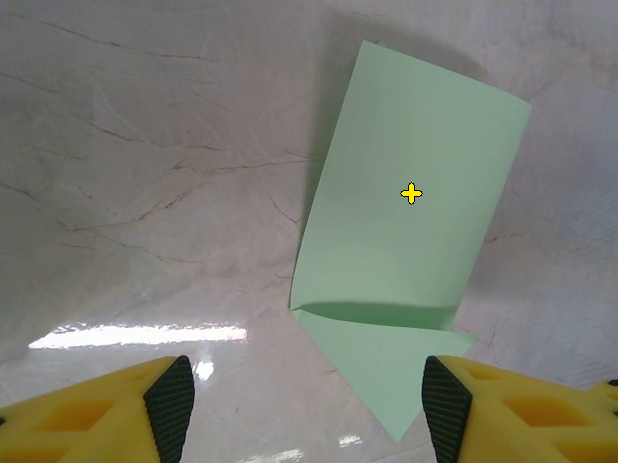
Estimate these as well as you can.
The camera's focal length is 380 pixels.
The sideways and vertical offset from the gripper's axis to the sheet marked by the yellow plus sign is 4.8cm to the right and 1.3cm up.
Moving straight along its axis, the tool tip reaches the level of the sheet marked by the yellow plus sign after 9.5cm.
